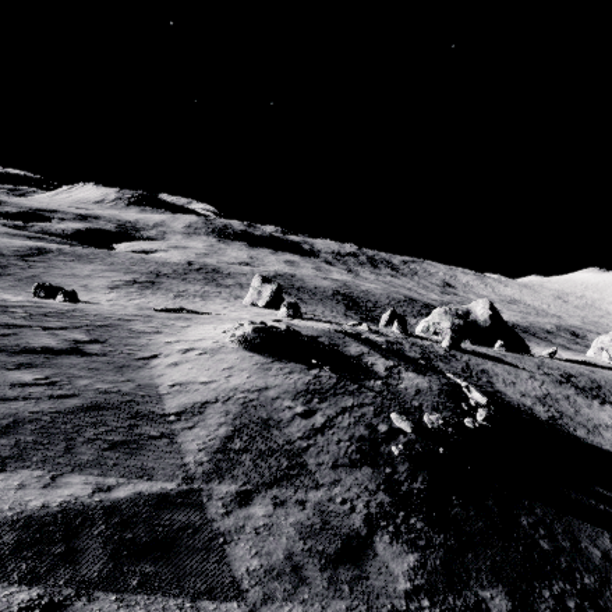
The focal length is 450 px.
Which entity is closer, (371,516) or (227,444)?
(371,516)

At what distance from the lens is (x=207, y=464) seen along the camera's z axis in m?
11.7

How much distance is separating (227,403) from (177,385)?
82.4 inches

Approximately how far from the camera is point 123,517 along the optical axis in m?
8.18

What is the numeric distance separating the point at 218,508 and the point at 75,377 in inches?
285

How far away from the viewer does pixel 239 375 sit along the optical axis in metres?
18.0

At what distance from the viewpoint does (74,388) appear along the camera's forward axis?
13.3 m

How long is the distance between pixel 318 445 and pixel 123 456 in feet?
20.7

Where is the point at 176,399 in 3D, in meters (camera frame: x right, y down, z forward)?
(-4.39, 3.17, 14.96)

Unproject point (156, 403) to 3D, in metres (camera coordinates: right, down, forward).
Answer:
(-4.84, 3.18, 14.32)

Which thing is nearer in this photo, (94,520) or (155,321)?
(94,520)

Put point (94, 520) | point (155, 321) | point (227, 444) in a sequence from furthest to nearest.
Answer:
point (155, 321) > point (227, 444) > point (94, 520)

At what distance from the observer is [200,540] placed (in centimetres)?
866

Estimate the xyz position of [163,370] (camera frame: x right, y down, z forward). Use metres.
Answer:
(-5.52, 2.51, 17.13)

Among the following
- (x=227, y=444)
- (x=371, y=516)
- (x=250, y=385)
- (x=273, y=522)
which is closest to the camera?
(x=273, y=522)

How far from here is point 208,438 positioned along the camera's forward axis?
13.0 m

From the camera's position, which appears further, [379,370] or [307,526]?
[379,370]

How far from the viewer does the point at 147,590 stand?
264 inches

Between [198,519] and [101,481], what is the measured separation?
223cm

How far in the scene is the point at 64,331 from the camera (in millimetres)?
18618

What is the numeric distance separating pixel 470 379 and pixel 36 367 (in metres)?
26.5

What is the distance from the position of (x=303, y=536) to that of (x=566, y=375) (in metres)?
41.4

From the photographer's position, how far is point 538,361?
4777cm
